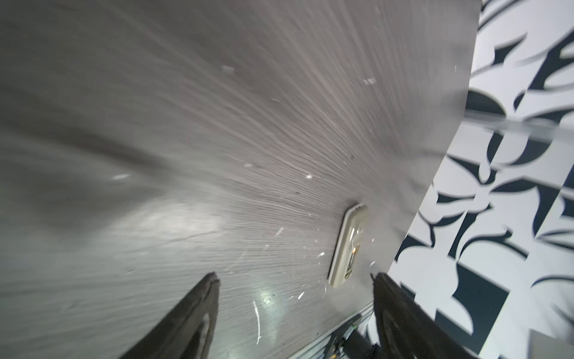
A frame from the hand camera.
the point at (424, 43) z distance from camera:
27 cm
the point at (472, 104) z distance from camera:
71 cm
the point at (206, 224) z distance from camera:
14 cm
the point at (303, 344) z distance from camera:
36 cm
